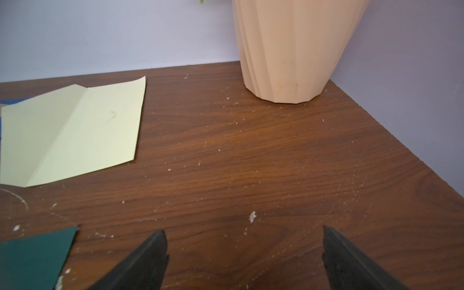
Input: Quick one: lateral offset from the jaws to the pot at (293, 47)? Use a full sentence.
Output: The left/right gap between the gripper fingers and the pot at (293, 47) measures 0.077 m right.
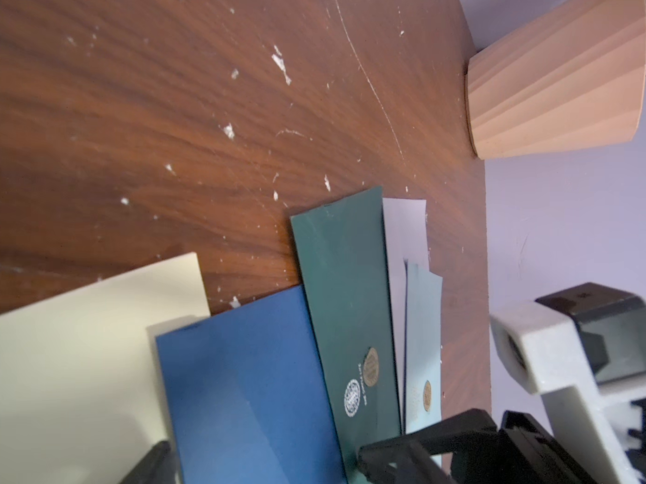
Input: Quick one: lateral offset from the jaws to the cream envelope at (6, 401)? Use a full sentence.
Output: The left/right gap between the gripper fingers and the cream envelope at (6, 401) measures 0.064 m left.
